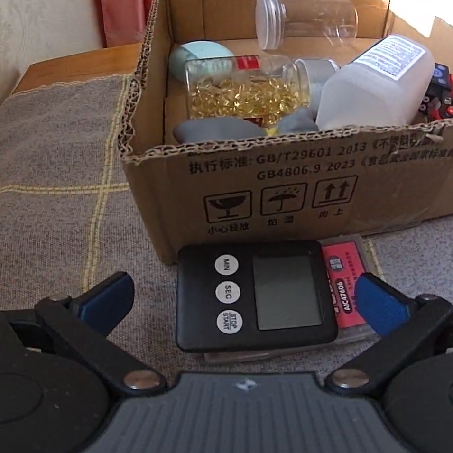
Compared with the black digital timer, is the grey woven cloth seen at [42, 217] down or up in the picture? Up.
From this view, does the black digital timer appear wider than 1 inch? Reply YES or NO. YES.
To bring the black digital timer over to the box seen at [348, 180], does the robot need to move it down or up in the image? Up.
Which direction, right or left, would a robot push the black digital timer to get it to the box seen at [348, 180]? Right.
For a robot that picked up the black digital timer, which way would it carry it to reach the grey woven cloth seen at [42, 217], left or right in the frame? Left.
